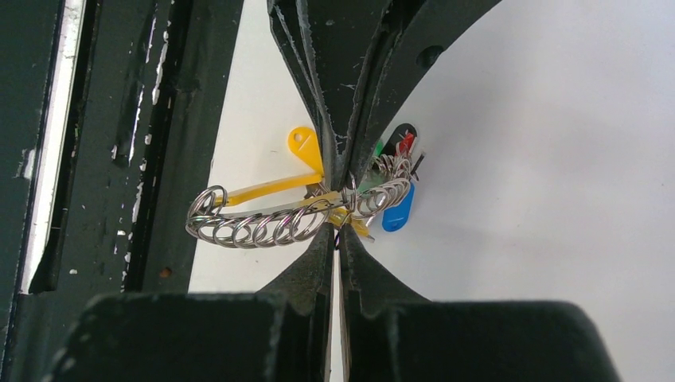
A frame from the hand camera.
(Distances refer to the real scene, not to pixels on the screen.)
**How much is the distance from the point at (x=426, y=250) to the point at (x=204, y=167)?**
18 centimetres

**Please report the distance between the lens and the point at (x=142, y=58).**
22 centimetres

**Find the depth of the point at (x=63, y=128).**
21 centimetres

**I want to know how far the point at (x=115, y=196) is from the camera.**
22 centimetres

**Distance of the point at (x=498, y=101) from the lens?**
28 centimetres

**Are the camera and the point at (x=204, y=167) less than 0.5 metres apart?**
yes

